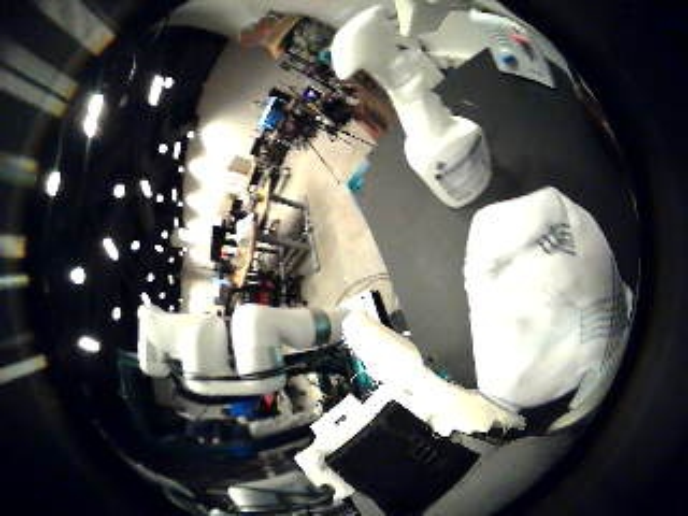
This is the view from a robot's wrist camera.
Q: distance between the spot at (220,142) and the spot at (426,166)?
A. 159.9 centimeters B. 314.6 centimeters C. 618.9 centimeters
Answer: C. 618.9 centimeters
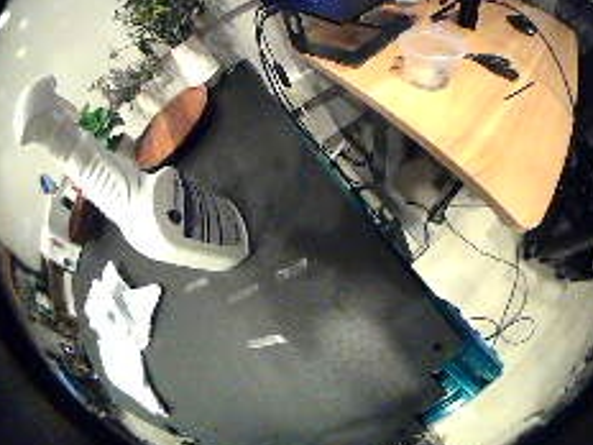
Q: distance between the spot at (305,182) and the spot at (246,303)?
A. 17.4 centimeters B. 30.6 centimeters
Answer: A. 17.4 centimeters
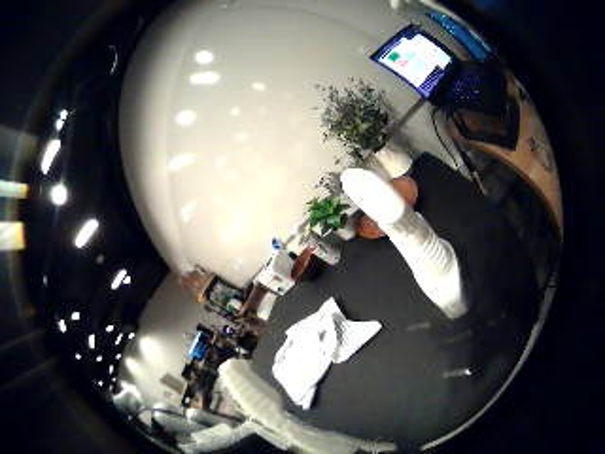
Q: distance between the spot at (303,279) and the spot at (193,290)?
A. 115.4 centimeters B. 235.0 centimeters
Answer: B. 235.0 centimeters
